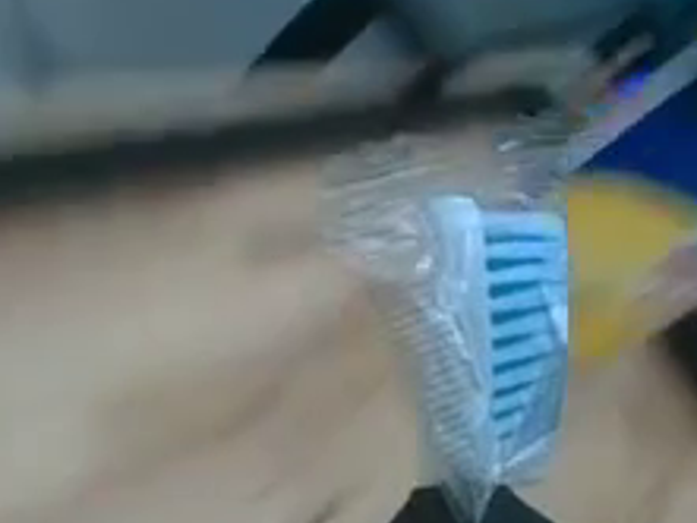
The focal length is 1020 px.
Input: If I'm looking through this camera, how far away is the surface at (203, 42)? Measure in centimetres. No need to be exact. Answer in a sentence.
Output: Measured from the camera, the surface at (203, 42) is 210 cm away.
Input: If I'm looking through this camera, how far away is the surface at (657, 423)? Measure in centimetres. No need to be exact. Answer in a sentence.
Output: Measured from the camera, the surface at (657, 423) is 57 cm away.
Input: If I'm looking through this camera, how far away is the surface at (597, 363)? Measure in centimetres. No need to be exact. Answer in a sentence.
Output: Measured from the camera, the surface at (597, 363) is 55 cm away.
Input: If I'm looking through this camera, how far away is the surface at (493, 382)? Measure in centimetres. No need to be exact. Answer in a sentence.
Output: Measured from the camera, the surface at (493, 382) is 10 cm away.
